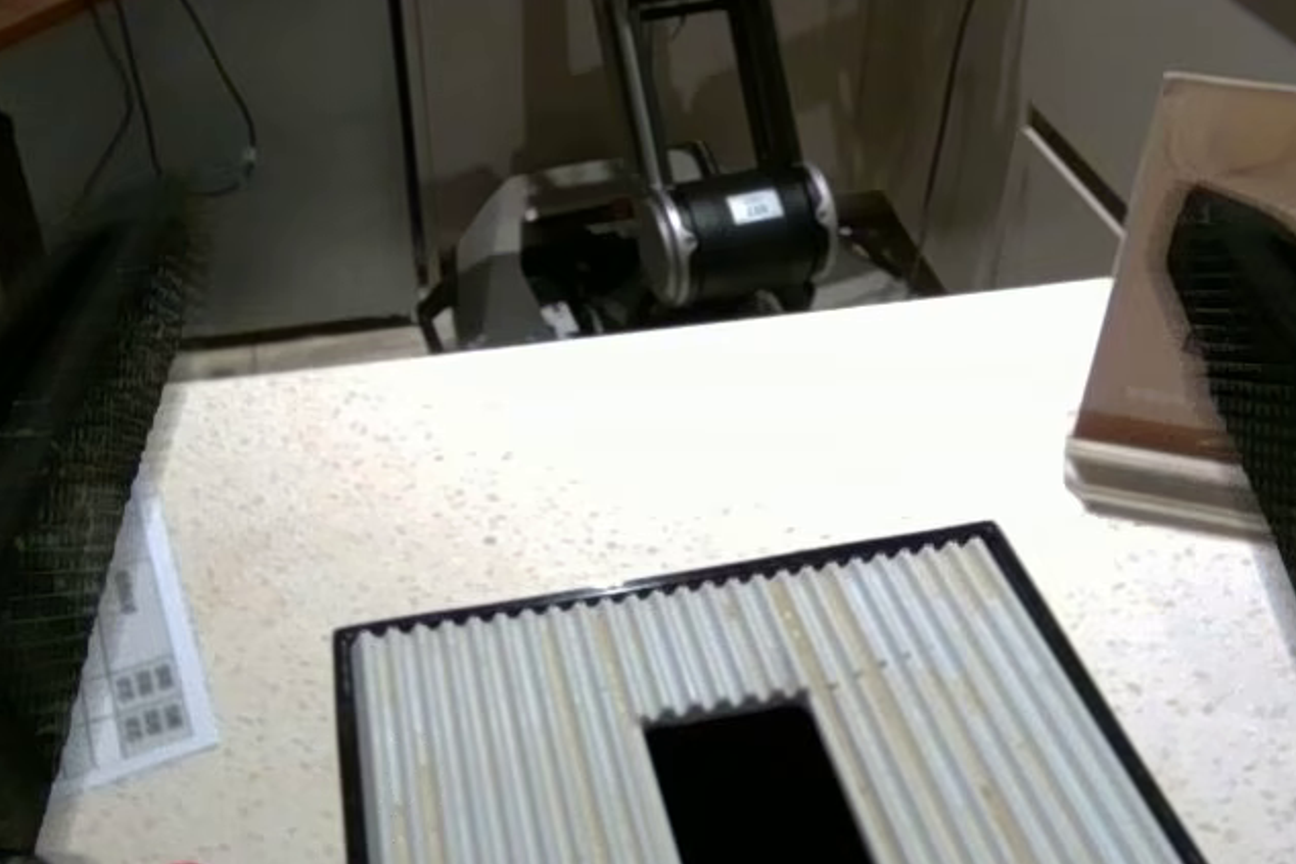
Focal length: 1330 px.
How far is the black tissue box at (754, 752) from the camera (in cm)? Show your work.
Actual span ≈ 13.2 cm
Opposite edges: (342, 752), (1131, 752)
Apparent span = 1131 - 342 = 789 px
Depth = focal length * actual span / apparent span = 1330 * 13.2 / 789 = 22.3 cm
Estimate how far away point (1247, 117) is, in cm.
40.5
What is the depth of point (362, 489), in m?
0.472
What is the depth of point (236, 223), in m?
1.968
